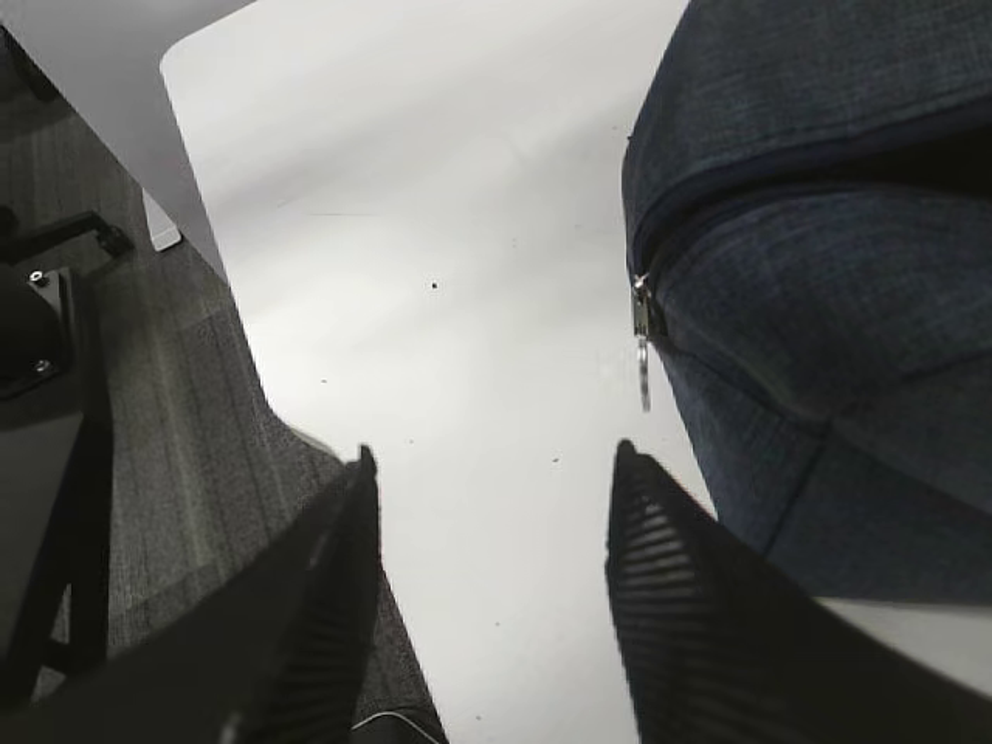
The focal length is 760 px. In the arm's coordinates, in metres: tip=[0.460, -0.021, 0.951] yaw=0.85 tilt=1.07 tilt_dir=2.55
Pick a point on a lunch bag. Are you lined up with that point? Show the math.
Lunch bag: pixel (837, 309)
Where the gripper would land if lowered vertically: (611, 720)
Gap right in the image: about 0.067 m
Gap up in the image: about 0.044 m
Image right, in the arm's axes = (cos(yaw), sin(yaw)) = (cos(0.85), sin(0.85)) = (0.660, 0.751)
Image up, in the arm's axes = (-sin(yaw), cos(yaw)) = (-0.751, 0.660)
Move = gap right * image right + gap up * image up = 0.067 * (0.660, 0.751) + 0.044 * (-0.751, 0.660) = (0.011, 0.079) m
Target = tip + move = (0.460, -0.021) + (0.011, 0.079) = (0.471, 0.058) m
Length of the move = sqrt(0.011^2 + 0.079^2) = 0.080 m
Lined up (within 0.02 m)? 0.080 >= 0.02, so no
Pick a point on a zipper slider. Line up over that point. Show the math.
Zipper slider: pixel (639, 307)
Where the gripper would land if lowered vertically: (611, 720)
Gap right in the image: about 0.030 m
Gap up in the image: about 0.086 m
Image right, in the arm's axes = (cos(yaw), sin(yaw)) = (cos(0.85), sin(0.85)) = (0.660, 0.751)
Image up, in the arm's axes = (-sin(yaw), cos(yaw)) = (-0.751, 0.660)
Move = gap right * image right + gap up * image up = 0.030 * (0.660, 0.751) + 0.086 * (-0.751, 0.660) = (-0.045, 0.079) m
Target = tip + move = (0.460, -0.021) + (-0.045, 0.079) = (0.415, 0.058) m
Length of the move = sqrt((-0.045)^2 + 0.079^2) = 0.091 m
Already lined up (within 0.02 m)? 0.091 >= 0.02, so no
